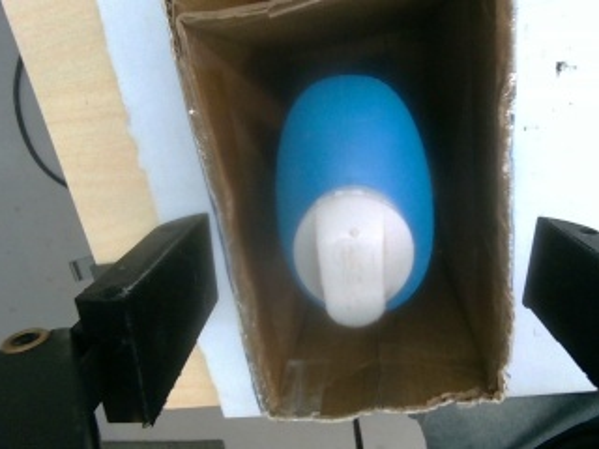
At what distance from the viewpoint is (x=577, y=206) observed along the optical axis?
0.274 meters

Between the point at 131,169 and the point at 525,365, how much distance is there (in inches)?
14.07

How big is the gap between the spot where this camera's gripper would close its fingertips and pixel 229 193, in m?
0.056

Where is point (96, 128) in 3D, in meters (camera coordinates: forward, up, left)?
(0.337, 0.077, 0.162)

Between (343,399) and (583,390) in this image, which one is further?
(583,390)

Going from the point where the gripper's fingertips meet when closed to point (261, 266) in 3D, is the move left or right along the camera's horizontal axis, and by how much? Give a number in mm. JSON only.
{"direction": "left", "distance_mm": 34}

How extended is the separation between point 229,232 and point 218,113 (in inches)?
1.66

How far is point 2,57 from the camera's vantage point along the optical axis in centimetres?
101.5

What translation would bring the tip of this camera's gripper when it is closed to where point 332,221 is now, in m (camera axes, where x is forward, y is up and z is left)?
(-0.003, 0.008, 0.009)

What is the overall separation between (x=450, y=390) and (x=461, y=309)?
1.83 inches

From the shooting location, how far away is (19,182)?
1112 millimetres

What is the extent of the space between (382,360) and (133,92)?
263 millimetres

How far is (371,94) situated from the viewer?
13.2 centimetres

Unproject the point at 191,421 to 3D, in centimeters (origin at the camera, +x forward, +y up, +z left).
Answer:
(124.8, -59.7, 32.3)

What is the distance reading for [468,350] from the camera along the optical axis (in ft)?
0.549

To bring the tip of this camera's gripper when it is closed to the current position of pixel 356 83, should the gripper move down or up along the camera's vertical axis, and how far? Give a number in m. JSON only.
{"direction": "up", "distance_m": 0.055}

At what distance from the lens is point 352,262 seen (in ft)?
0.358

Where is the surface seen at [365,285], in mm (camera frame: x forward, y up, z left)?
(111, -17, -18)

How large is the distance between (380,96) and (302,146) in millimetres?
31

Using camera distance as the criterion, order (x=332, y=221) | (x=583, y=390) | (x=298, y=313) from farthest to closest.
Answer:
(x=583, y=390) → (x=298, y=313) → (x=332, y=221)

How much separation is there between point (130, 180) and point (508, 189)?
0.301 m

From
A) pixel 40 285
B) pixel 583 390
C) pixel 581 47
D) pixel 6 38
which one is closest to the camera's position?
pixel 581 47

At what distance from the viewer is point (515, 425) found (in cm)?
43.3

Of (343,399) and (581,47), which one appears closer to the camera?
(343,399)

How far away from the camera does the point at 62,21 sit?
31.5 centimetres

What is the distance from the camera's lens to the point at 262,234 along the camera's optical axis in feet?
0.578
